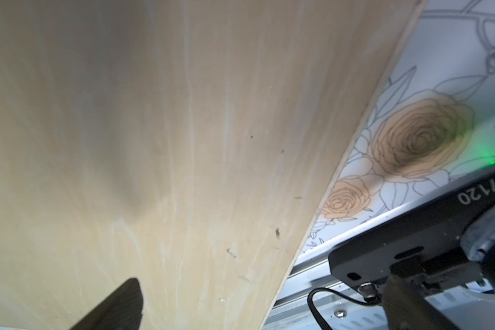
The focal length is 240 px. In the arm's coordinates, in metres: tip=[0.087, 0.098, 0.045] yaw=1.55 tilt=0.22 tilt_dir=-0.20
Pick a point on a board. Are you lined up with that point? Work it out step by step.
Board: at (144, 82)
Going straight down, the gripper lands at: (264, 222)
Gap right in the picture ≈ -0.040 m
Gap up in the picture ≈ 0.066 m
Picture right, in the arm's axes = (cos(yaw), sin(yaw)) = (cos(1.55), sin(1.55)) = (0.021, 1.000)
Picture up, in the arm's axes = (-sin(yaw), cos(yaw)) = (-1.000, 0.021)
Move = gap right × picture right + gap up × picture up = -0.040 × (0.021, 1.000) + 0.066 × (-1.000, 0.021) = (-0.067, -0.039) m
Target = tip + move = (0.087, 0.098) + (-0.067, -0.039) = (0.020, 0.059) m
Length of the move = √((-0.067)² + (-0.039)²) = 0.078 m
Lined up (within 0.02 m)? 0.078 ≥ 0.02, so no
